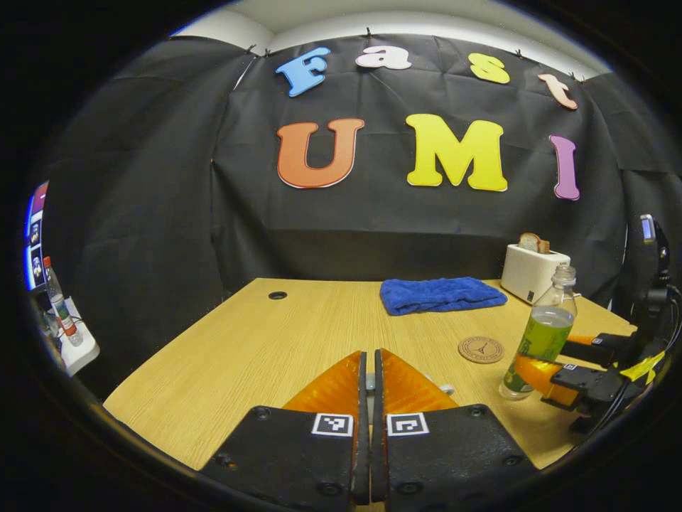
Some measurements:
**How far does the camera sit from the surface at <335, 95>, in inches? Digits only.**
25

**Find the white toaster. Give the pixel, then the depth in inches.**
<533, 271>, 17 inches

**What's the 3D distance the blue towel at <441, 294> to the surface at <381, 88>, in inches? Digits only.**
31

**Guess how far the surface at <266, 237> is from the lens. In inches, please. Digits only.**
29

